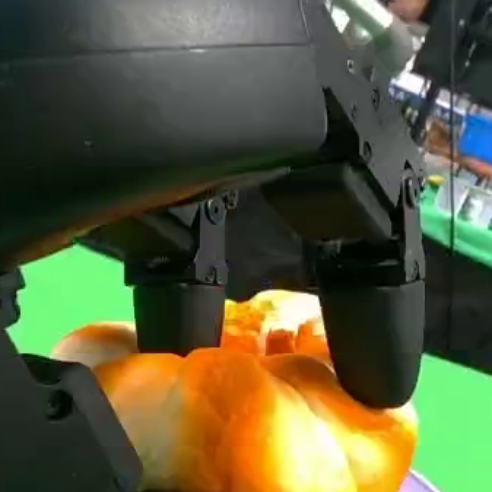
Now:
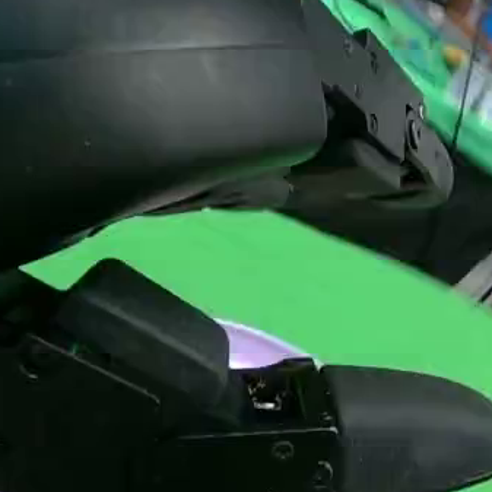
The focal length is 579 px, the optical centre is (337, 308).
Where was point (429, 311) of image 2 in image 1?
[452, 389]
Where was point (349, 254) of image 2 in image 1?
hidden
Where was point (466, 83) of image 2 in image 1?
[451, 195]
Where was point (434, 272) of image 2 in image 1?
hidden
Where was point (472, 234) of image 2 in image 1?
[488, 333]
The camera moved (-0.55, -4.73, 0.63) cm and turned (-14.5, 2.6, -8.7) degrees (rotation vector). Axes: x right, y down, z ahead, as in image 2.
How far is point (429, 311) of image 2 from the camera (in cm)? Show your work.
In image 1: (452, 389)
Lens distortion: small
Without the rotation = (452, 389) rotated by (14.5, -2.6, 8.7) degrees = (422, 256)
Parallax in y = 256 − 311 = -55 px
Pixels from centre = 256 − 308 = -52 px
Depth = (focal length × move down − pixels from centre × move ahead) / parallax = (579 × (-4.73) − (-52) × 0.63) / (-55) = (-2738.67 − (-32.76)) / (-55) = -2705.91 / (-55) = 49.2 cm
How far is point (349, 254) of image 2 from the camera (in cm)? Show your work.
In image 1: hidden, so can't triangulate
Depth by eye ≈ 50.5 cm
